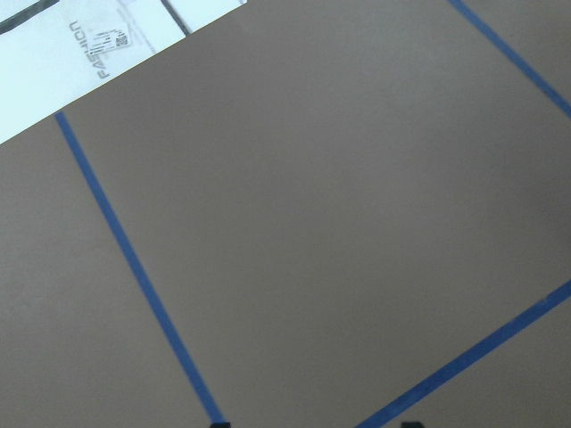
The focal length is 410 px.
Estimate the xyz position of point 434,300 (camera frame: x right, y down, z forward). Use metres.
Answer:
(0.118, 0.067, 0.331)

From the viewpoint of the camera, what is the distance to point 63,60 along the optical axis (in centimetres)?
56.5

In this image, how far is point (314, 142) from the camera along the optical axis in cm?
38.3

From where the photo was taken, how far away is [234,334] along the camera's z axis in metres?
0.34

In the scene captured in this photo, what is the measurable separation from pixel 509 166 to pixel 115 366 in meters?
0.37

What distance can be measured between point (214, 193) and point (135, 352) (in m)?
0.15

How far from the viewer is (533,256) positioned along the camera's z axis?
1.092 ft

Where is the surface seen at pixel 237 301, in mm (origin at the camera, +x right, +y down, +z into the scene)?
(-40, 71, 346)

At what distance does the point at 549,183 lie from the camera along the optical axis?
35.0 cm

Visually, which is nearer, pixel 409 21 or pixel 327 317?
pixel 327 317

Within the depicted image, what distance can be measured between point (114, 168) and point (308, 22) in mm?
242

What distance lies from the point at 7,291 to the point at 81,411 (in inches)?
5.08

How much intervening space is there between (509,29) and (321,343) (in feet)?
1.13

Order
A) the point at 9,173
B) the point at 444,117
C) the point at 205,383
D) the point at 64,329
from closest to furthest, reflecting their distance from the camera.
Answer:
the point at 205,383
the point at 64,329
the point at 444,117
the point at 9,173

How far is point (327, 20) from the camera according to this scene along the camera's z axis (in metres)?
0.42

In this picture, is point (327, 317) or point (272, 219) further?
point (272, 219)

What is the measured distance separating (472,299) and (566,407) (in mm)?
96

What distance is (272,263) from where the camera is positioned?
35.3cm

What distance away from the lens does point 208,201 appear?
376mm

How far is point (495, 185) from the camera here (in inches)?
13.94

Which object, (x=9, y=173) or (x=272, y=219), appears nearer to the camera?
(x=272, y=219)

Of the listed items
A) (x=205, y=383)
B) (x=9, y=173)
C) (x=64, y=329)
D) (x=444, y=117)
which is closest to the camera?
(x=205, y=383)

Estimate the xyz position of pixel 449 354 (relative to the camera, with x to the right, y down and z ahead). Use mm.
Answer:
(125, 106, 318)
